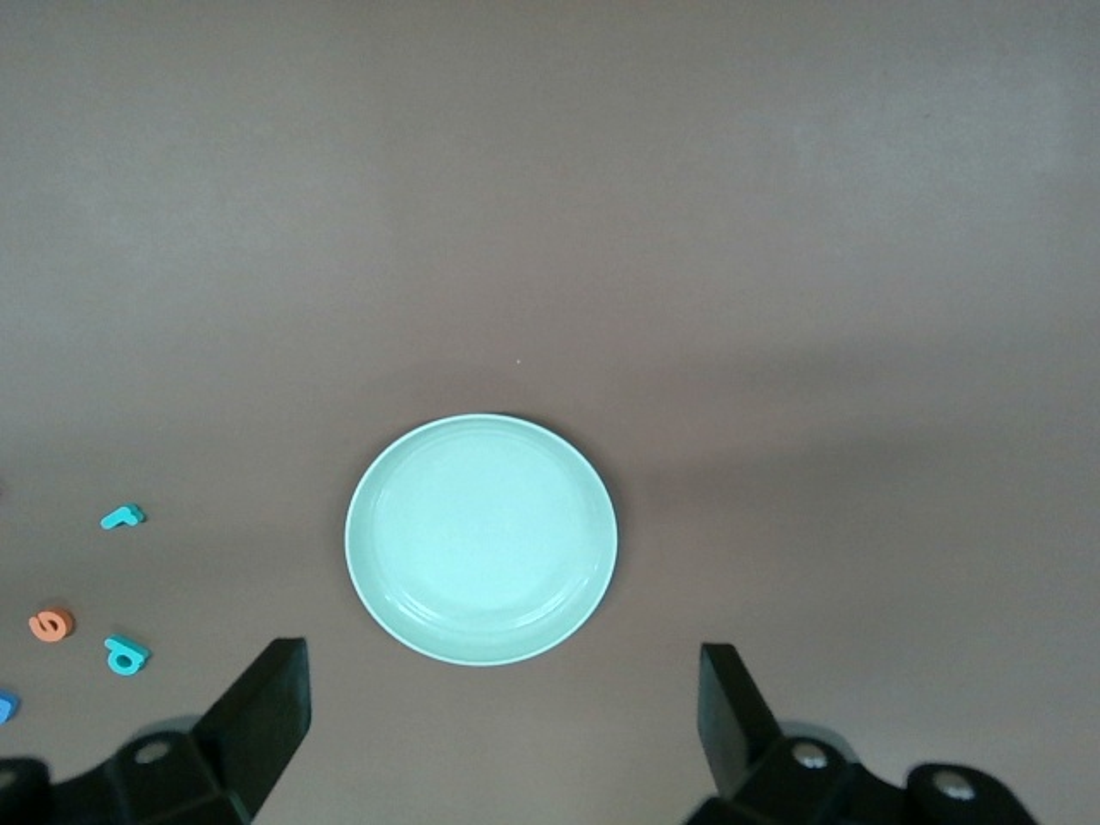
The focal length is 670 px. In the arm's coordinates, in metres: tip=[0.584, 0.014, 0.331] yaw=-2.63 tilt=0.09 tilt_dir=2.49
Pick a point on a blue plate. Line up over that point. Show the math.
Blue plate: at (478, 537)
Where the gripper would land: (519, 409)
Error right in the picture ≈ -0.033 m
Error up in the picture ≈ -0.098 m
Picture right, in the arm's axes = (cos(yaw), sin(yaw)) = (cos(-2.63), sin(-2.63)) = (-0.872, -0.490)
Picture up, in the arm's axes = (-sin(yaw), cos(yaw)) = (0.490, -0.872)
Move = error right × picture right + error up × picture up = -0.033 × (-0.872, -0.490) + (-0.098) × (0.490, -0.872) = (-0.019, 0.102) m
Target = tip + move = (0.584, 0.014) + (-0.019, 0.102) = (0.565, 0.116) m
Length of the move = √((-0.019)² + 0.102²) = 0.104 m
Lined up before moving (within 0.02 m)? 0.104 ≥ 0.02, so no
